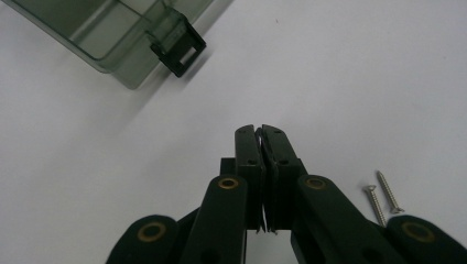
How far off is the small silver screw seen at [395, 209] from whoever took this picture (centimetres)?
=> It's about 13.1 centimetres away.
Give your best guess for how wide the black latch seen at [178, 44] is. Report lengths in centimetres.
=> roughly 3.0 centimetres
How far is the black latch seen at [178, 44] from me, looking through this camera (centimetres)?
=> I'd estimate 13.8 centimetres.
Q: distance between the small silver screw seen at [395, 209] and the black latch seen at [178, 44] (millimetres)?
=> Around 154 millimetres.
